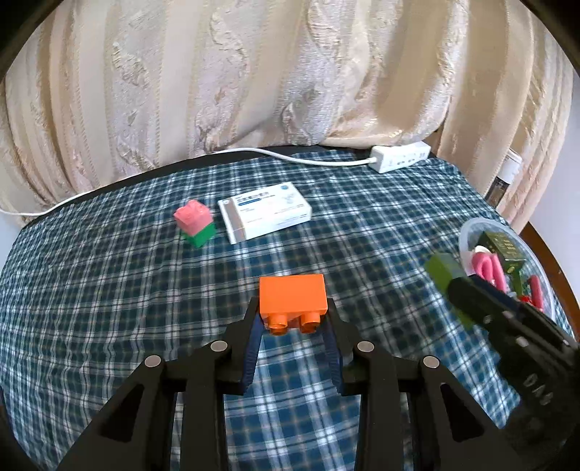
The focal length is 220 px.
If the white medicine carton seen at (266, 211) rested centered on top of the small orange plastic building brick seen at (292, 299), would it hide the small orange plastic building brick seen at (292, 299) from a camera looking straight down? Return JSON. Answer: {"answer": "yes"}
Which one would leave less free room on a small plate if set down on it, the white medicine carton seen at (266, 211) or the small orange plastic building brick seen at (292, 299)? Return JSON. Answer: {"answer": "the white medicine carton"}
